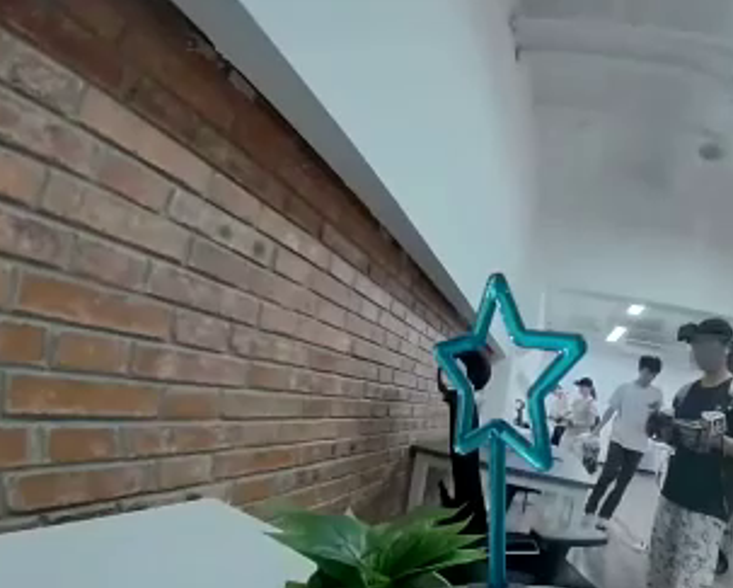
Input: What is the direct line distance between the spot at pixel [397, 480] and the spot at pixel [228, 473]?
[1] 2.59 m
[2] 1.56 m
[3] 4.31 m
[4] 0.93 m
Output: [4]
Input: In this photo, does the spot at pixel [574, 569] lie less than 0.5 m from the point the shot was taken from?
[1] Yes
[2] No
Output: [2]
Input: which is deeper the spot at pixel [543, 158] or the spot at pixel [397, 480]
[1] the spot at pixel [543, 158]
[2] the spot at pixel [397, 480]
Output: [1]
Input: What's the depth to the spot at pixel [717, 192]?
[1] 4.97 m
[2] 1.66 m
[3] 3.45 m
[4] 2.39 m
Output: [4]
Input: Where along the depth axis is the spot at pixel [364, 148], counting from the camera?
[1] 2.40 m
[2] 0.80 m
[3] 1.38 m
Output: [2]
